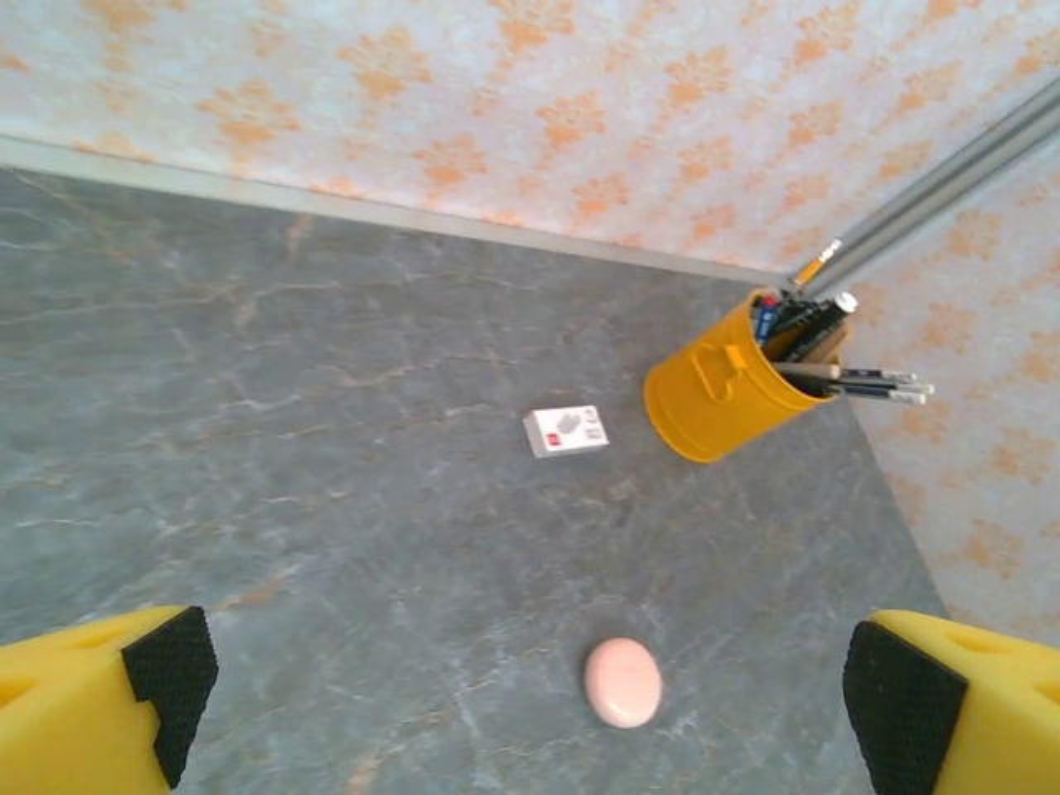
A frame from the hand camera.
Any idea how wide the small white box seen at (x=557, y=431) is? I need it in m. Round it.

roughly 0.03 meters

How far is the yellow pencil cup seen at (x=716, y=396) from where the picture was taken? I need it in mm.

I'd estimate 461 millimeters.

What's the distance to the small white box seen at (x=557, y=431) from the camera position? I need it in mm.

The small white box seen at (x=557, y=431) sits about 445 millimeters away.

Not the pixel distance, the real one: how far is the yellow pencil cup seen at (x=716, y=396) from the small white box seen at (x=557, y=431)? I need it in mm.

~117 millimeters

